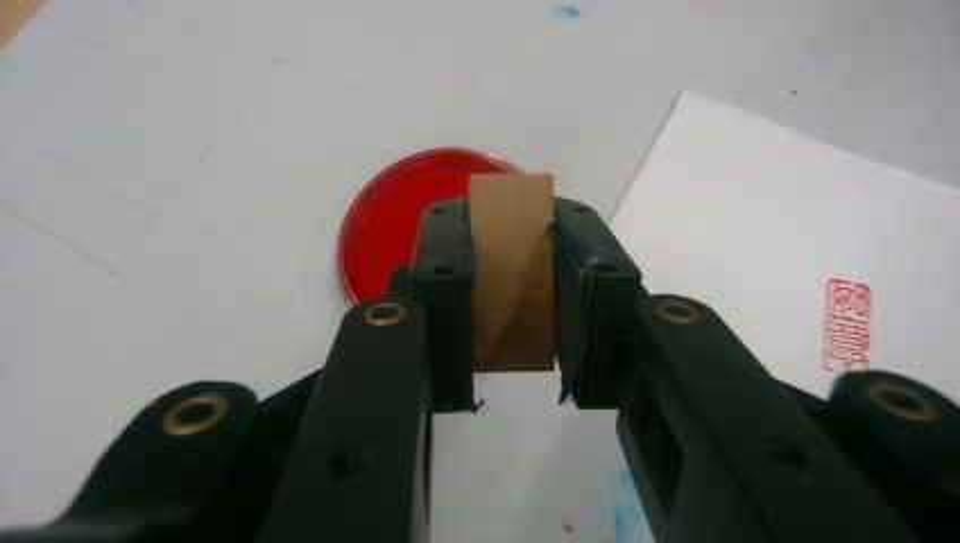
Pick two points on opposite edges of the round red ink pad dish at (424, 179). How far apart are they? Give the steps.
Physical size ≈ 6.6 cm
Opposite edges: (341, 270), (470, 150)
Apparent size = √((470 - 341)² + (270 - 150)²) = 176 px
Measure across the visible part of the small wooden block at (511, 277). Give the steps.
Physical size ≈ 3.9 cm
Opposite edges: (511, 175), (511, 369)
Apparent size = 369 - 175 = 194 px
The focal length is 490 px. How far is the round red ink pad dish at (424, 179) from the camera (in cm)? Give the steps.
Distance = focal length × physical size / apparent size = 490 × 6.6 / 176 = 18.4 cm
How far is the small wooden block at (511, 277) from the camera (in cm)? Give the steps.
Distance = focal length × physical size / apparent size = 490 × 3.9 / 194 = 9.9 cm
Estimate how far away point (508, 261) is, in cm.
9.7
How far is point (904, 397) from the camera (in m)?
0.062
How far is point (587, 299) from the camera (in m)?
0.079
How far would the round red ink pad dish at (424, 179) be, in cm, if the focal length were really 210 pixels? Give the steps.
Distance = focal length × physical size / apparent size = 210 × 6.6 / 176 = 7.9 cm
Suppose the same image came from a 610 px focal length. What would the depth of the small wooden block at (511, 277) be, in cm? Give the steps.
Distance = focal length × physical size / apparent size = 610 × 3.9 / 194 = 12.3 cm
